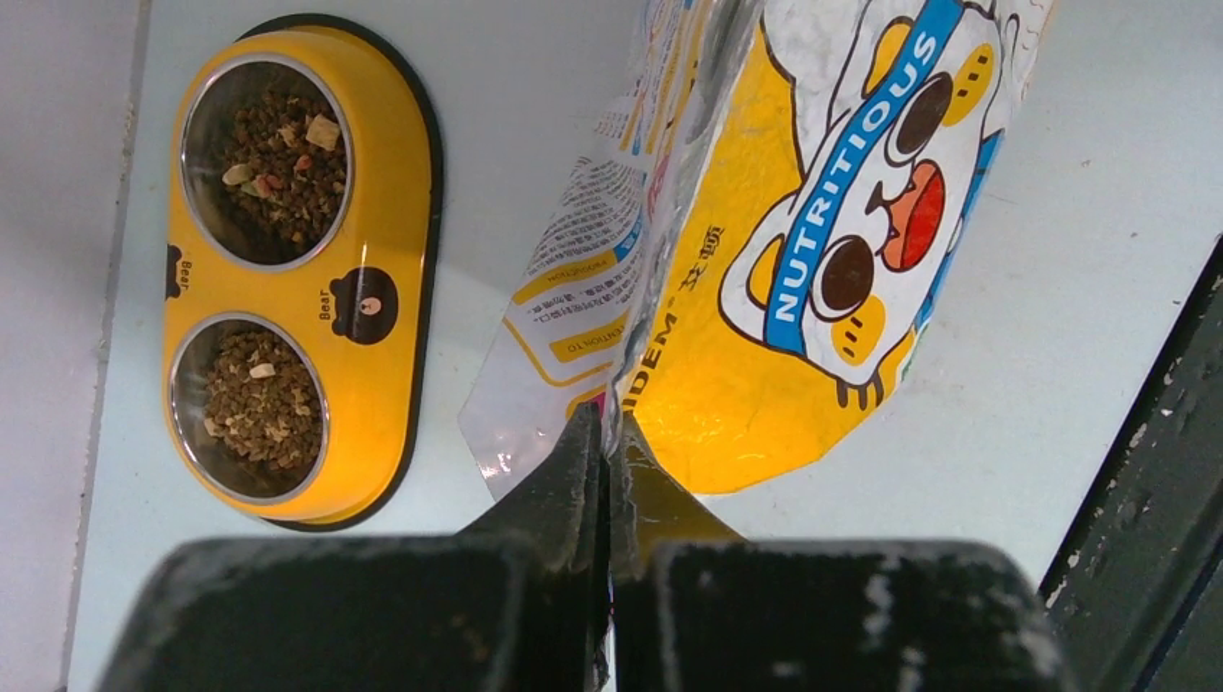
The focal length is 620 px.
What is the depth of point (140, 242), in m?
0.503
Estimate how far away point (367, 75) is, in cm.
39.7
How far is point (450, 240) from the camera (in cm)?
42.6
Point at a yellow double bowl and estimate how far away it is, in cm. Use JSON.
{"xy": [303, 296], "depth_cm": 40.9}
